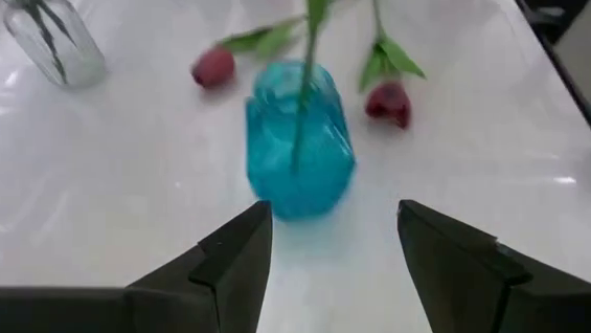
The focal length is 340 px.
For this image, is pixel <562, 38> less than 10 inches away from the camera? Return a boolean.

False

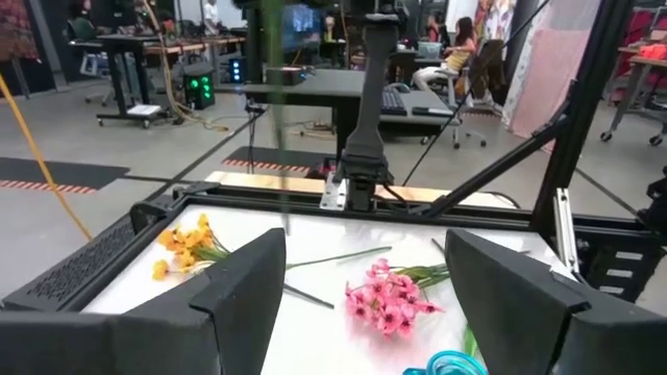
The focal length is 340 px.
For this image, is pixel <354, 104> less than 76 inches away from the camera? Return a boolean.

True

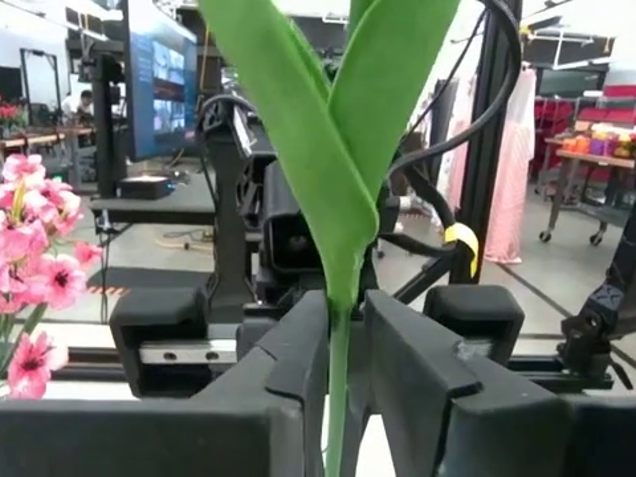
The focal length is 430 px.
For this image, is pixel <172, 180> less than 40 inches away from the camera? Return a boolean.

False

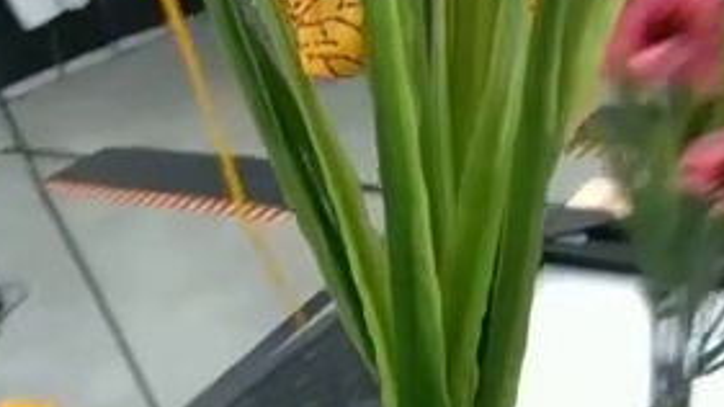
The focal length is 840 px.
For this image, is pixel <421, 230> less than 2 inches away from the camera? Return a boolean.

False

